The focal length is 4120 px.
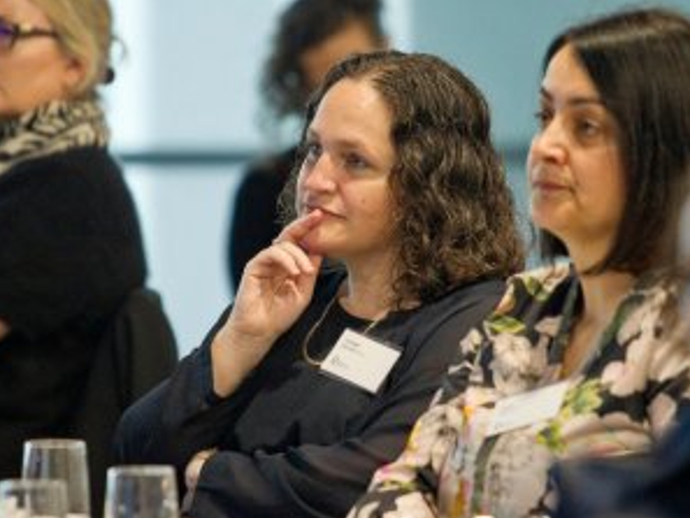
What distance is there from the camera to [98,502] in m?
8.22

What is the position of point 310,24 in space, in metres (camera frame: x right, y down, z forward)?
(-0.09, -0.62, 10.94)

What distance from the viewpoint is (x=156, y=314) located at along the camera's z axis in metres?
7.90

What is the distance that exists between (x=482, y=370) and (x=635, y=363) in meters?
0.49

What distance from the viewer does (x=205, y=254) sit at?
13763 millimetres

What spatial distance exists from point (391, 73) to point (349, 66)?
0.39 feet

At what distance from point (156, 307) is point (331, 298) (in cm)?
168

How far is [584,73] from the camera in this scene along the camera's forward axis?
16.8ft

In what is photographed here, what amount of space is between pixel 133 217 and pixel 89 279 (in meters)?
0.29

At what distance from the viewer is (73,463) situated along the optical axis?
15.0 ft

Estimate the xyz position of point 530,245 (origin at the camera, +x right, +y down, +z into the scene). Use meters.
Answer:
(0.29, -0.02, 6.42)

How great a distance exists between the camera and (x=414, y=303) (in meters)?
6.11

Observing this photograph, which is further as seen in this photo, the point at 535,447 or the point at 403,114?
the point at 403,114

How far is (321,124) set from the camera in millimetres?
6187

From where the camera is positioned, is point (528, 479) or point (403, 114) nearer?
point (528, 479)

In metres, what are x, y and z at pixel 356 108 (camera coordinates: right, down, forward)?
(0.02, -0.23, 6.17)

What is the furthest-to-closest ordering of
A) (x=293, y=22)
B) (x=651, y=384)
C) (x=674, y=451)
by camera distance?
(x=293, y=22) > (x=651, y=384) > (x=674, y=451)

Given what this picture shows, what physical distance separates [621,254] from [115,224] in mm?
3521

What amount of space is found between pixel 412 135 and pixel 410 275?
23 cm

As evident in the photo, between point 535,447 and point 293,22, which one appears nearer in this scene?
point 535,447

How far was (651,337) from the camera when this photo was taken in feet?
15.7

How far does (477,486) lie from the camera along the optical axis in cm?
504

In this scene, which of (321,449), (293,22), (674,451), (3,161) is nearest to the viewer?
(674,451)
